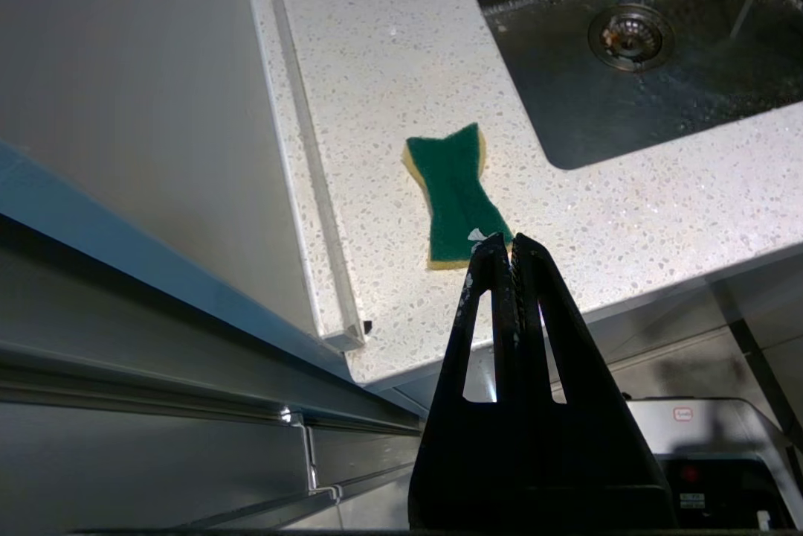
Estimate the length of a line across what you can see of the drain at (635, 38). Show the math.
True size ~ 11.8 cm
Edge pixels: (588, 38), (673, 38)
Size in the image = 673 - 588 = 85 px
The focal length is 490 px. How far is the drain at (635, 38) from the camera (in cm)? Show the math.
Depth = focal length * true size / size in the image = 490 * 11.8 / 85 = 68.0 cm
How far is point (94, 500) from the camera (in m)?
0.145
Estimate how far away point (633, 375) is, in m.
1.054
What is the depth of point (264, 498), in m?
0.254
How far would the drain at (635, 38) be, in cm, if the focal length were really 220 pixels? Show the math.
Depth = focal length * true size / size in the image = 220 * 11.8 / 85 = 30.5 cm
